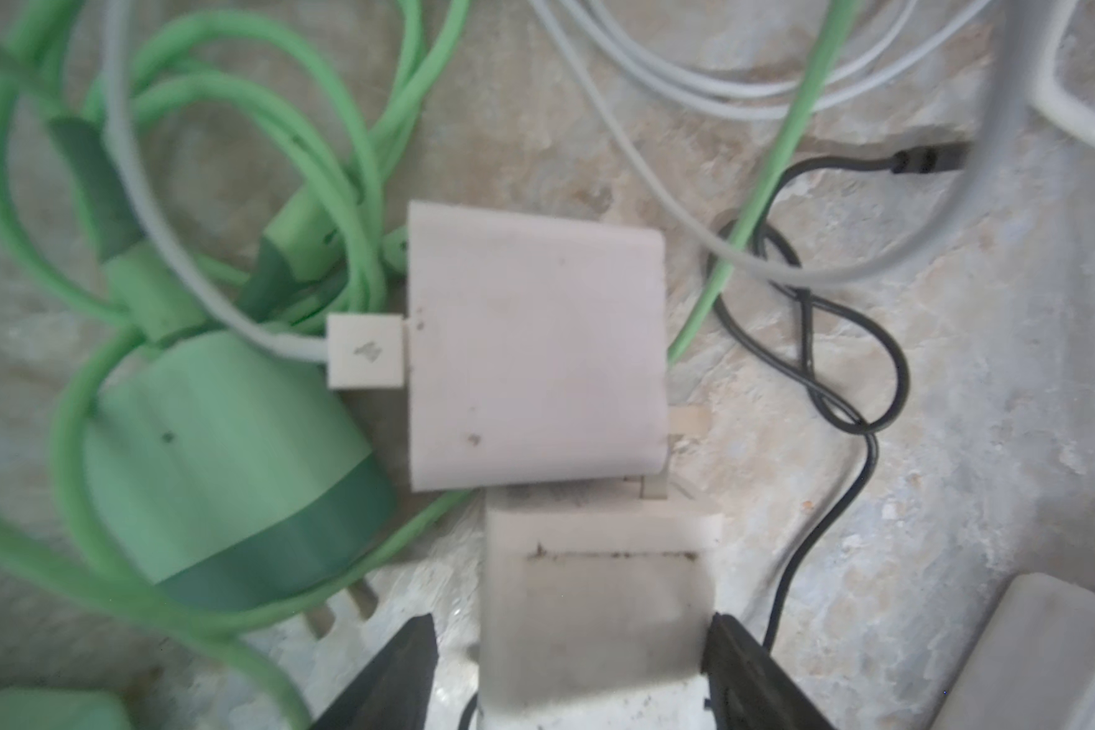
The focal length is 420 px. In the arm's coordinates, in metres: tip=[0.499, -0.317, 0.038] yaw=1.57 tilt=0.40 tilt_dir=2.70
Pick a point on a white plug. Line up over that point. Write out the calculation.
White plug: pixel (597, 614)
Going straight down, the gripper lands at: (569, 627)
Offset right in the image ≈ 0.002 m
Offset up in the image ≈ 0.013 m
Image right, in the arm's axes = (cos(yaw), sin(yaw)) = (cos(1.57), sin(1.57)) = (0.001, 1.000)
Image up, in the arm's axes = (-sin(yaw), cos(yaw)) = (-1.000, 0.001)
Move = offset right × image right + offset up × image up = 0.002 × (0.001, 1.000) + 0.013 × (-1.000, 0.001) = (-0.013, 0.002) m
New position = tip + move = (0.499, -0.317) + (-0.013, 0.002) = (0.486, -0.315) m
Length of the move = √((-0.013)² + 0.002²) = 0.013 m
Already lined up (within 0.02 m)? 0.013 < 0.02, so yes
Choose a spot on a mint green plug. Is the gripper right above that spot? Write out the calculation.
Mint green plug: pixel (215, 453)
Going straight down, the gripper lands at: (569, 627)
Offset right in the image ≈ -0.063 m
Offset up in the image ≈ 0.043 m
Image right, in the arm's axes = (cos(yaw), sin(yaw)) = (cos(1.57), sin(1.57)) = (0.001, 1.000)
Image up, in the arm's axes = (-sin(yaw), cos(yaw)) = (-1.000, 0.001)
Move = offset right × image right + offset up × image up = -0.063 × (0.001, 1.000) + 0.043 × (-1.000, 0.001) = (-0.043, -0.063) m
New position = tip + move = (0.499, -0.317) + (-0.043, -0.063) = (0.456, -0.380) m
Length of the move = √((-0.043)² + (-0.063)²) = 0.076 m
Lined up (within 0.02 m)? 0.076 ≥ 0.02, so no
